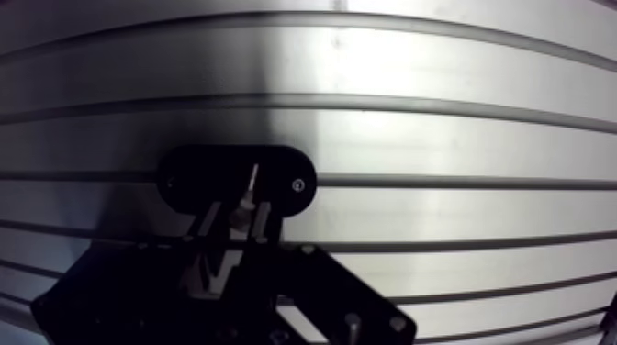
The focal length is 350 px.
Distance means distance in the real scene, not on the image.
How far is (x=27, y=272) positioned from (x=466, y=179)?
40.7 cm

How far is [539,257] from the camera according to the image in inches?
9.57

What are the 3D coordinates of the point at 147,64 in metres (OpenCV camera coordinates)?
(-0.100, -0.074, 0.198)

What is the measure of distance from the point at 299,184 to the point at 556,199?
20.2cm

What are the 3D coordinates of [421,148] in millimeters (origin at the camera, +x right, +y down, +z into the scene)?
(74, -21, 214)

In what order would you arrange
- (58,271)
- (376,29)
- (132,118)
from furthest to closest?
(58,271)
(132,118)
(376,29)

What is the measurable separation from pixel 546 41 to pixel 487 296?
0.208m

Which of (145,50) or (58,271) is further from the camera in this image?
(58,271)

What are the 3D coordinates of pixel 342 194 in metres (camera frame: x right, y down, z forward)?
(0.024, 0.008, 0.227)

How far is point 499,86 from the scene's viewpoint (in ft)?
0.647

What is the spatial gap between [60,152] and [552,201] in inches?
15.01

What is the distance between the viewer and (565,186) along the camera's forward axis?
0.224 metres

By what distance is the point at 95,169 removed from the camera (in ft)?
0.735

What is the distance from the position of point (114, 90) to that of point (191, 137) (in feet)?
0.212

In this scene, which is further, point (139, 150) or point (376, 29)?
point (139, 150)

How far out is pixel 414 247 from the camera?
0.804 feet

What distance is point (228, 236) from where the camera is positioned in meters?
0.164

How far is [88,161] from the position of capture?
0.222m

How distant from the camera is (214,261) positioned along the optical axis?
5.77 inches

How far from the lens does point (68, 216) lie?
0.239 metres

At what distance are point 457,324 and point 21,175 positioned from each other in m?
0.400

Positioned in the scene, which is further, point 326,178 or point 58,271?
point 58,271

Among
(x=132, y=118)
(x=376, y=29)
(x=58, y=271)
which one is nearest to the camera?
(x=376, y=29)
